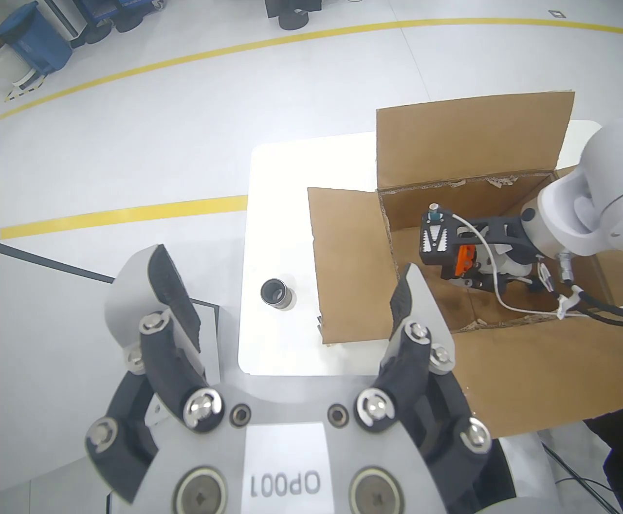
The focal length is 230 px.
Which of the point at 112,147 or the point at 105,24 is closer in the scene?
the point at 112,147

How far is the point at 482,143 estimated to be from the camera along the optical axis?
1.112ft

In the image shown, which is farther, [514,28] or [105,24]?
[105,24]

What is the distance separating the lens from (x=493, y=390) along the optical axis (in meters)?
0.250

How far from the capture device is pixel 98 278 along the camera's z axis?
1.635ft

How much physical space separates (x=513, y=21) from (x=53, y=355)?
3.239 metres

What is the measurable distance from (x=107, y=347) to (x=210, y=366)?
52.6 centimetres

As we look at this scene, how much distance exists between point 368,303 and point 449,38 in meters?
2.364

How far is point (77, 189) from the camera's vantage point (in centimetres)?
149.7

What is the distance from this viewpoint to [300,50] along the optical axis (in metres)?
1.730

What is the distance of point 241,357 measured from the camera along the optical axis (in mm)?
479

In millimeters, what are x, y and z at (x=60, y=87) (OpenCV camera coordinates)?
(-2331, -1642, 2040)

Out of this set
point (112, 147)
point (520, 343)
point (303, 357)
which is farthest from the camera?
point (112, 147)

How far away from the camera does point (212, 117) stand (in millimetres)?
1585

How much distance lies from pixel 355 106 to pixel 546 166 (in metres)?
1.387

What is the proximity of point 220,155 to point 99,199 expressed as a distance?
33.03 inches

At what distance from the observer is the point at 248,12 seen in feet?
6.592

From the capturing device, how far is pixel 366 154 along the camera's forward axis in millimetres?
603

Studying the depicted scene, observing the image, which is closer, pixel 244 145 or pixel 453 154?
pixel 453 154

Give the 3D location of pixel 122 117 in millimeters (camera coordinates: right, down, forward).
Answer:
(-1333, -1044, 1703)

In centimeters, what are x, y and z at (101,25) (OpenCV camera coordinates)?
(-224.0, -263.4, 234.3)

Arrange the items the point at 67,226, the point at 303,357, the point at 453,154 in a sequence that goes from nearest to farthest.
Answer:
the point at 453,154 → the point at 303,357 → the point at 67,226

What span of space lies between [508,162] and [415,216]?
0.550 feet
